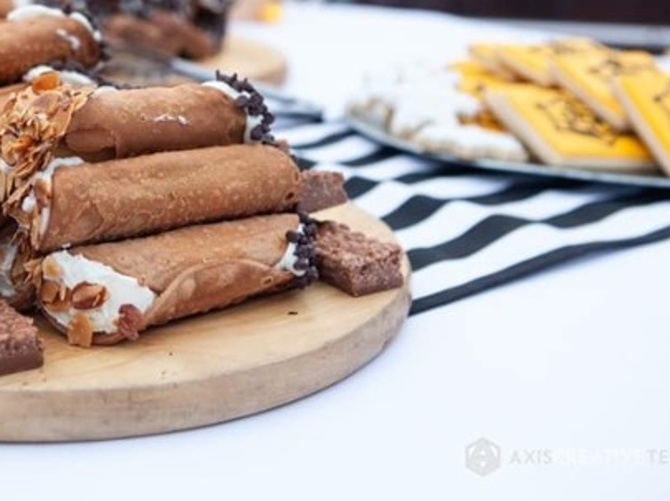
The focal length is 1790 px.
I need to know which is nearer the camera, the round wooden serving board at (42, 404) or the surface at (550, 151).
the round wooden serving board at (42, 404)
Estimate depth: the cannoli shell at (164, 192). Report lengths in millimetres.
770 millimetres
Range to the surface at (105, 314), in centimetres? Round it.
74 centimetres
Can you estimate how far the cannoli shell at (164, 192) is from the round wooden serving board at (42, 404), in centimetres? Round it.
12 centimetres
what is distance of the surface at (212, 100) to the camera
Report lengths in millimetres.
816 millimetres
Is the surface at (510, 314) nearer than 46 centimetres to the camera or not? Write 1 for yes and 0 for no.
0
